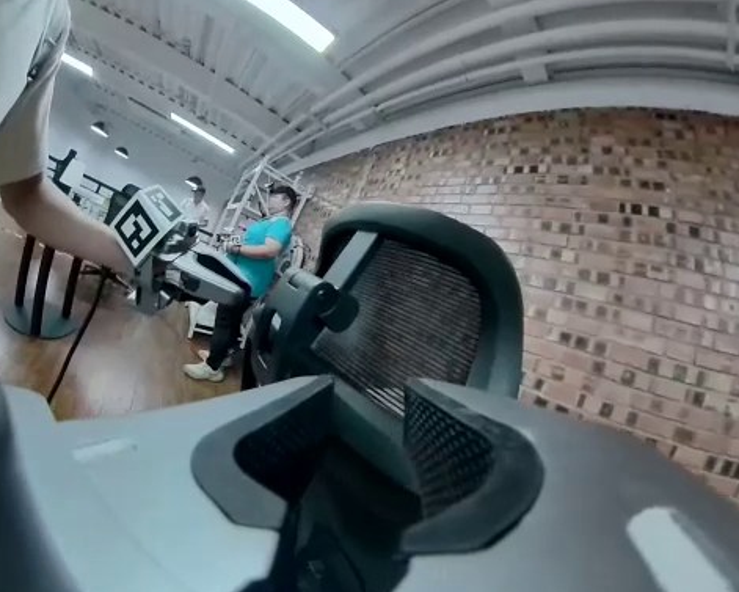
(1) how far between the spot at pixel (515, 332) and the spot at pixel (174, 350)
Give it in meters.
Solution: My estimate is 2.331 meters.
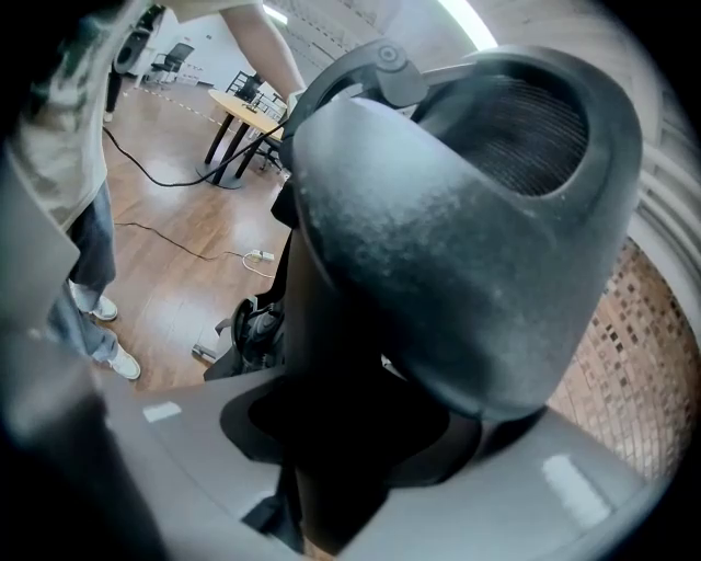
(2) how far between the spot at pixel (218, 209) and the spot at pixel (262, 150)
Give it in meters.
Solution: My estimate is 1.783 meters.
